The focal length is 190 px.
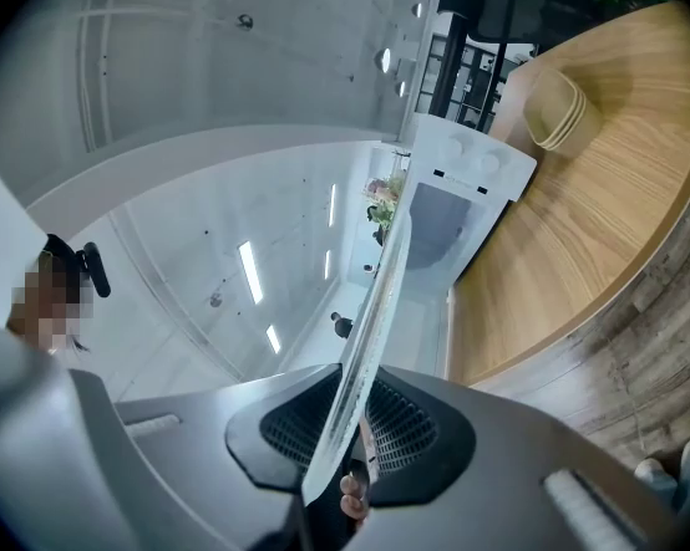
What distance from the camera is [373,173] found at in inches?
193.04

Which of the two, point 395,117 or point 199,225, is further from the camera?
point 395,117

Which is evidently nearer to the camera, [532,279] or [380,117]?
[532,279]

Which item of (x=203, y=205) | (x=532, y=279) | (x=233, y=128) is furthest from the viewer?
(x=203, y=205)

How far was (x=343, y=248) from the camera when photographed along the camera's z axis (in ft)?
20.292

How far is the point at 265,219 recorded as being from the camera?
3559mm

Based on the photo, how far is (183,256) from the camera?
2.303 metres

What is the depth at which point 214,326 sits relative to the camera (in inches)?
125.33

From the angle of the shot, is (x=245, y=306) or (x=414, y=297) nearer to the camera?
(x=414, y=297)

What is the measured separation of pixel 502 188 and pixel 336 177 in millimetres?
5086

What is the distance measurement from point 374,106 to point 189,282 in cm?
551.8

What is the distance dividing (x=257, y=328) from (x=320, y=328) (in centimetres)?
192.8

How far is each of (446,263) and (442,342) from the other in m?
0.257

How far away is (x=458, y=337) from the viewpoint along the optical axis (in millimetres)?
402

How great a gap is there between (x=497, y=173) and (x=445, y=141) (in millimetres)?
120

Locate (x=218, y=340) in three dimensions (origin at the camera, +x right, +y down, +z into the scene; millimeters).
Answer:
(-2556, 1298, 3330)

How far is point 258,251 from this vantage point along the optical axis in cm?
368.0

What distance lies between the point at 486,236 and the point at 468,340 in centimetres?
27.4

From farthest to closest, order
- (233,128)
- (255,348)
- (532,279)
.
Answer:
1. (255,348)
2. (233,128)
3. (532,279)

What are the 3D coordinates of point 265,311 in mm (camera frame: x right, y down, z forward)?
(-1968, 895, 4479)

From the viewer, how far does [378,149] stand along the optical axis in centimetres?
445.6

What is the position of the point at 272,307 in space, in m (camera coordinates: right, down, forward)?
(-1.869, 0.827, 4.652)

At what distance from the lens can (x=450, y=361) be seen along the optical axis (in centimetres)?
39.2
